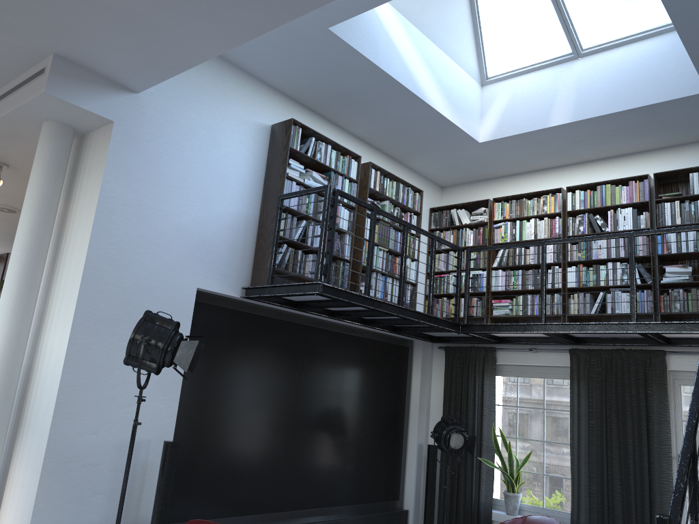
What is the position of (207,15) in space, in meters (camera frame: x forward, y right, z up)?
(3.71, -0.87, 1.37)

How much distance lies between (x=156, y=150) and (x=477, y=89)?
370 centimetres

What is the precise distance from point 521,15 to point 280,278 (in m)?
3.59

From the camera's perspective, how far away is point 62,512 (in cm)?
405

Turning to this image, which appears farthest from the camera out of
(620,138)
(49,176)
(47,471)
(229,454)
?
(620,138)

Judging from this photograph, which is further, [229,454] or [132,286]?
[229,454]

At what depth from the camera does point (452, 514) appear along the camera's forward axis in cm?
685

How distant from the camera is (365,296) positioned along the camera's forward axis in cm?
522

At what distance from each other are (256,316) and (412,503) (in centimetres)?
315

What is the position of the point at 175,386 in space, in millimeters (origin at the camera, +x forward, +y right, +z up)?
(4801, -1379, -1181)

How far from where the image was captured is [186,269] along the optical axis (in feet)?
16.3

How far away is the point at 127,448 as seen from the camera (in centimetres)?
444

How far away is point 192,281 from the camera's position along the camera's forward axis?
5.02 meters

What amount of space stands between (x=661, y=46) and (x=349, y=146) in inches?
127

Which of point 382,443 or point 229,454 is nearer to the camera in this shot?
point 229,454

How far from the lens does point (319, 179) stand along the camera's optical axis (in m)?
5.92

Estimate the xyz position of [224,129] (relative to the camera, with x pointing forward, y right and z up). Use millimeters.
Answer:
(5442, -1121, 976)

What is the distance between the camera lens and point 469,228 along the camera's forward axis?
24.7 ft

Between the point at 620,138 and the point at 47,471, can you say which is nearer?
the point at 47,471

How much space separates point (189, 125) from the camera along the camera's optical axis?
5.15m

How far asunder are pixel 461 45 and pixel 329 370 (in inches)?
146

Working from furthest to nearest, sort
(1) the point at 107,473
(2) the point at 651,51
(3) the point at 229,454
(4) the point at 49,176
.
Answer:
(2) the point at 651,51
(3) the point at 229,454
(4) the point at 49,176
(1) the point at 107,473

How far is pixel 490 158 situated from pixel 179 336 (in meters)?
4.49
